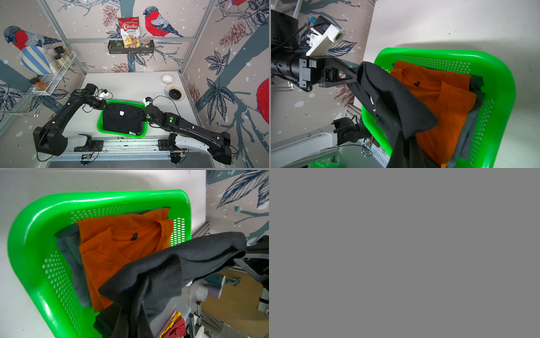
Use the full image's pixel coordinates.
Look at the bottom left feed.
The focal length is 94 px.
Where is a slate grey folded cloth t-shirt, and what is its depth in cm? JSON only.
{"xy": [75, 272], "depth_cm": 18.5}
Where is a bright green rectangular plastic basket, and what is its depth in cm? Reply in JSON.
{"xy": [29, 239], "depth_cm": 9.7}
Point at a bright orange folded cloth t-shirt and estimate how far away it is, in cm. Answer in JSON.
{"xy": [116, 251], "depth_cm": 18.6}
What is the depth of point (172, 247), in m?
0.108
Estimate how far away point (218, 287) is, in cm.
68.7
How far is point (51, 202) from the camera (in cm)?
10.1
